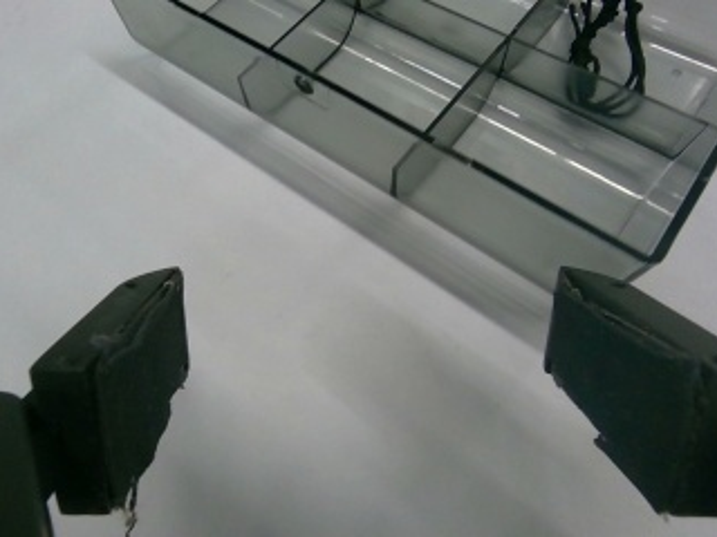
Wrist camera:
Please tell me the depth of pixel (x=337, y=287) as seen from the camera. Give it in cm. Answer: 14.8 centimetres
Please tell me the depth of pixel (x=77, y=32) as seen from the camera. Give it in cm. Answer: 19.5 centimetres
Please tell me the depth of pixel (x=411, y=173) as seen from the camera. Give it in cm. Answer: 13.0 centimetres
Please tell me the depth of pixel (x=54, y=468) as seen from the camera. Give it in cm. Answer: 6.3 centimetres
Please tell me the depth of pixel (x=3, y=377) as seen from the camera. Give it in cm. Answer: 13.8 centimetres
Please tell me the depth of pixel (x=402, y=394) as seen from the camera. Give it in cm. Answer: 13.4 centimetres
